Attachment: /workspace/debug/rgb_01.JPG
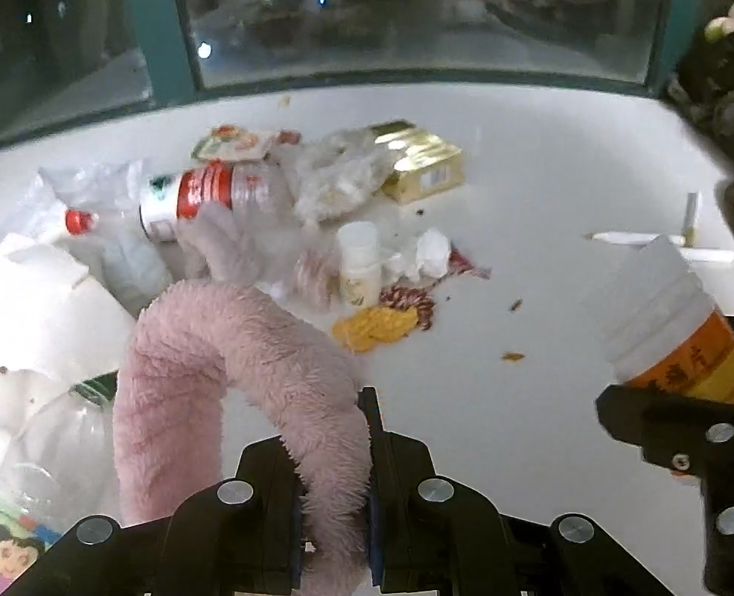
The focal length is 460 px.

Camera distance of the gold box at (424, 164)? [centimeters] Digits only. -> 41.9
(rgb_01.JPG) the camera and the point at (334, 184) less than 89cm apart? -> Yes.
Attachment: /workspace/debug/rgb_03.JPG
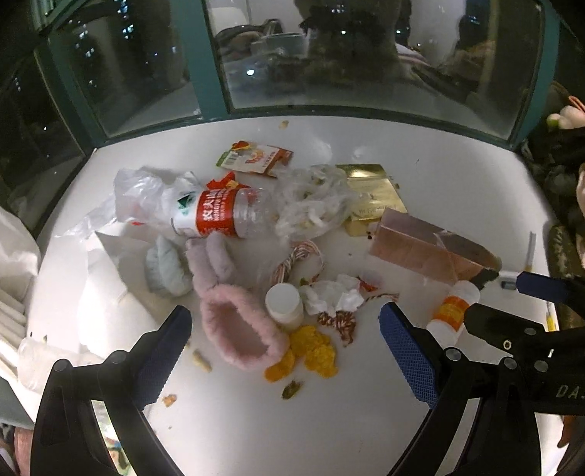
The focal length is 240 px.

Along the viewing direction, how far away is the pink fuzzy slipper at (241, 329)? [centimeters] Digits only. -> 21.2
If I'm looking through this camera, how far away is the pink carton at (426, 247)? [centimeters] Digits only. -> 22.4
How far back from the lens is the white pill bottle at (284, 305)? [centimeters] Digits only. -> 19.3
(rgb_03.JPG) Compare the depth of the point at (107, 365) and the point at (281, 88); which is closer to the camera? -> point at (107, 365)
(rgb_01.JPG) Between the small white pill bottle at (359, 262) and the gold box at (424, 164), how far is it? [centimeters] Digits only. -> 16.0
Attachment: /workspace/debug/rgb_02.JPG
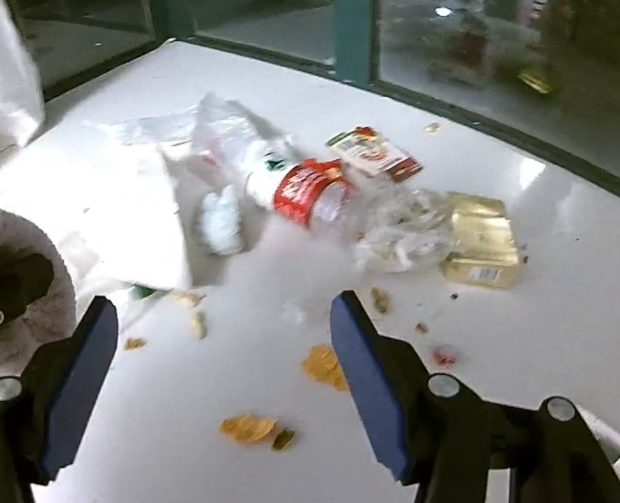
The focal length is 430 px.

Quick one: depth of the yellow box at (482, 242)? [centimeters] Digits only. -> 42.2
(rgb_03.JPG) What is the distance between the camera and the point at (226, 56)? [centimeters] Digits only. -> 38.6
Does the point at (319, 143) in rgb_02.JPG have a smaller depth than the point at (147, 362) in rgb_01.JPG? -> No.
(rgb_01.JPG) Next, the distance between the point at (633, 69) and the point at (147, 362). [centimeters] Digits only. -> 85.8
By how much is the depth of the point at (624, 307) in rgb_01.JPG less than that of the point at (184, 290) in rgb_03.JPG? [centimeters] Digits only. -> 13.3
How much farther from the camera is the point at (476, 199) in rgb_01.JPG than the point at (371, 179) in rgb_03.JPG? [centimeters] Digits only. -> 12.8
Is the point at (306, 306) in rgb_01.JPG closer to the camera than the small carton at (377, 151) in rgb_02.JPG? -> Yes.
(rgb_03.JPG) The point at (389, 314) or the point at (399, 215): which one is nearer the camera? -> point at (389, 314)
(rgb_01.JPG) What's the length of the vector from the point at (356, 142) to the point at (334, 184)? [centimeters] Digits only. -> 6.0
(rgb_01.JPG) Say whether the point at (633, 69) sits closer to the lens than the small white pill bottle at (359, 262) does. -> No.
